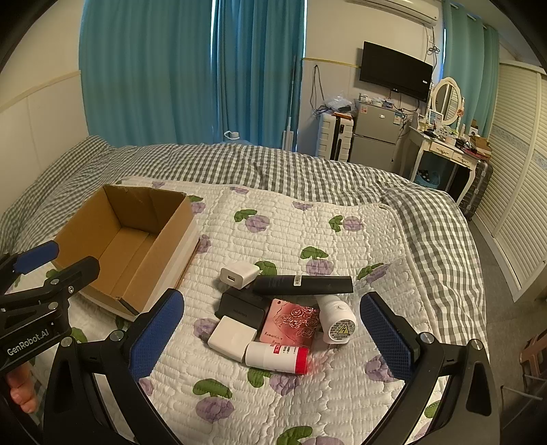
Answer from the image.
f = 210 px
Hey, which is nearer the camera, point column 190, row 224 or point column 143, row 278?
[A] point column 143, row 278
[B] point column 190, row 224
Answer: A
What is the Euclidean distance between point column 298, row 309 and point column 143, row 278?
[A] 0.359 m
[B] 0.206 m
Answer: B
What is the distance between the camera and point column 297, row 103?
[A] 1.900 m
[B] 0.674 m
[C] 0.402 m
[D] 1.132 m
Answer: A
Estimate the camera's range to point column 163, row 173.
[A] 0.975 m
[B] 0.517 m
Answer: B
